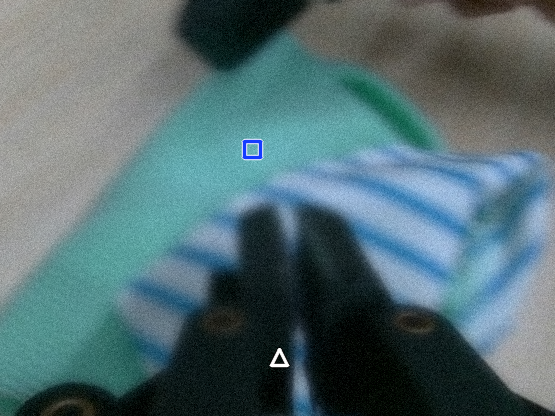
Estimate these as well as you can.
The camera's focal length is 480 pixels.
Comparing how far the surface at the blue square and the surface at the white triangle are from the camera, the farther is the surface at the blue square.
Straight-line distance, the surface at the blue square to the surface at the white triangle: 114 millimeters.
